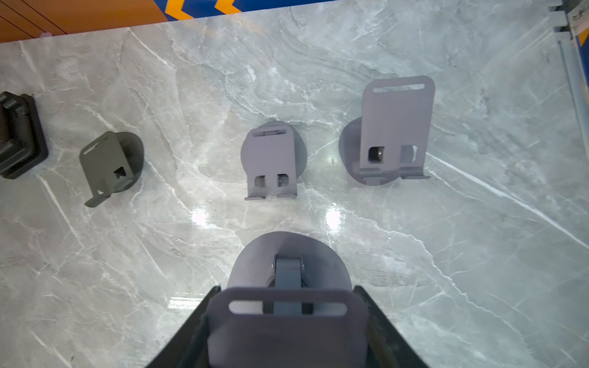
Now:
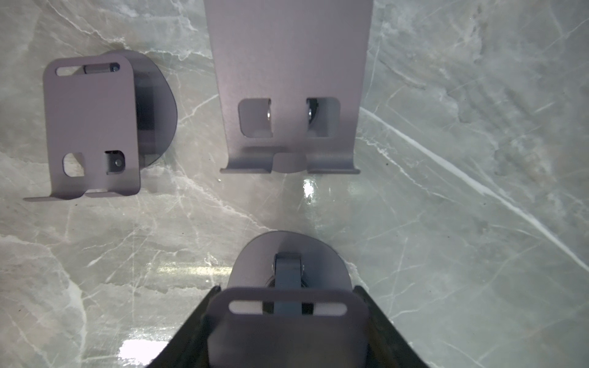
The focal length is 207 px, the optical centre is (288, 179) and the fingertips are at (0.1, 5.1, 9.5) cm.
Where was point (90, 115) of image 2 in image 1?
[270, 155]
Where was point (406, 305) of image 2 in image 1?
[459, 268]
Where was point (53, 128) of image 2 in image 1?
[249, 162]
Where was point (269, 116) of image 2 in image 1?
[380, 154]
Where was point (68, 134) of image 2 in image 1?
[259, 165]
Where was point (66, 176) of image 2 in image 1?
[256, 187]
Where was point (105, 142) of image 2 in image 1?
[278, 169]
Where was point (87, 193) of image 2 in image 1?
[267, 197]
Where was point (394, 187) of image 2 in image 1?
[442, 193]
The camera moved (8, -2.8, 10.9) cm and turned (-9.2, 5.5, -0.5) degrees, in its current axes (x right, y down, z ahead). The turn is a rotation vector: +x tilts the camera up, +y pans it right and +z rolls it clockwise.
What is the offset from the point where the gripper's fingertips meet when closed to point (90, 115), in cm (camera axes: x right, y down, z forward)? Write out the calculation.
Same point in image 1: (270, 155)
Lens distortion: small
With the camera's turn undone = (270, 155) rotated by (9.2, -5.5, 0.5) degrees = (249, 120)
Shift in x = 249 - 90 = 159 px
Pixels from centre = 249 - 288 = -39 px
Depth = (focal length * move right - pixels from centre * move ahead) / shift = (207 * 8 - (-39) * 10.9) / 159 = (1656 - (-425.1)) / 159 = 2081.1 / 159 = 13.1 cm
Right of the camera ~ -12.5 cm
Down from the camera ~ -3.8 cm
Offset = (right, down, depth) - fingertips = (-12.5, -3.8, 13.1) - (0.1, 5.1, 9.5) = (-12.6, -8.9, 3.6) cm
If I closed now, would that point be between the fingertips? no
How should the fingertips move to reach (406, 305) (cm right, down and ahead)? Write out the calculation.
Same point in image 1: (459, 268)
Lens distortion: small
With the camera's turn undone = (459, 268) rotated by (9.2, -5.5, 0.5) degrees = (420, 228)
Shift in y = 228 - 305 = -77 px
Pixels from centre = 228 - 179 = 49 px
Depth = (focal length * move down - pixels from centre * move ahead) / shift = (207 * (-2.8) - 49 * 10.9) / (-77) = (-579.6 - 534.1) / (-77) = -1113.7 / (-77) = 14.5 cm
Right of the camera ~ 8.4 cm
Down from the camera ~ 8.3 cm
Offset = (right, down, depth) - fingertips = (8.4, 8.3, 14.5) - (0.1, 5.1, 9.5) = (8.3, 3.2, 5.0) cm
If I closed now, would that point be between the fingertips? no
